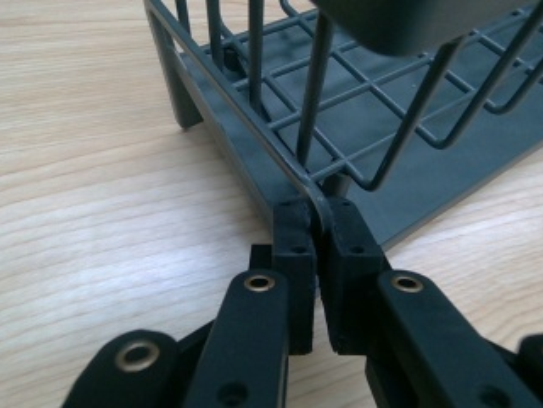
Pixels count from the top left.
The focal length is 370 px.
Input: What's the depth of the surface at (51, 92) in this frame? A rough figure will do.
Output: The z-distance from the camera to the surface at (51, 92) is 17 cm.
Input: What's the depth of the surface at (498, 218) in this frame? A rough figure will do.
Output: The z-distance from the camera to the surface at (498, 218) is 15 cm.
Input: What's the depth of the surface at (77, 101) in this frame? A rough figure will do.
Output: The z-distance from the camera to the surface at (77, 101) is 17 cm.
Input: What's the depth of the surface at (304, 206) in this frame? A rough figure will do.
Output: The z-distance from the camera to the surface at (304, 206) is 10 cm.
